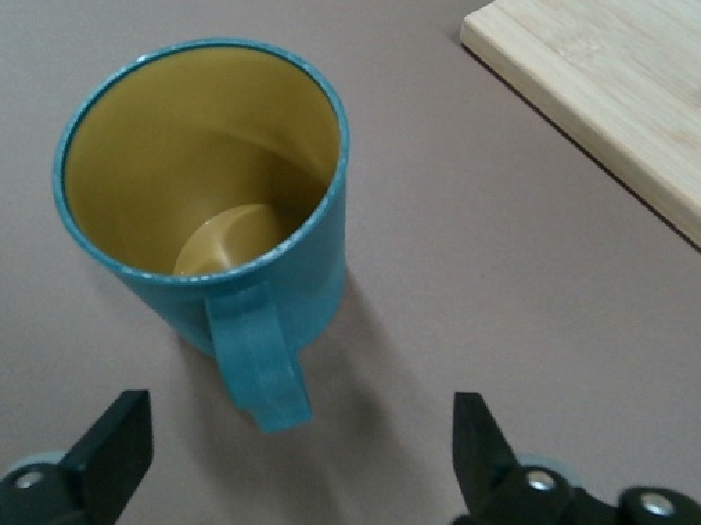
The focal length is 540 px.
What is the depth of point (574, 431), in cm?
19.9
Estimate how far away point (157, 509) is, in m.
0.191
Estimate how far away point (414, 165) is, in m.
0.261
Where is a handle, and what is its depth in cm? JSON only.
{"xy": [255, 358], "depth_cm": 13.5}
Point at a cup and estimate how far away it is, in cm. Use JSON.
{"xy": [200, 166], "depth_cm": 21.4}
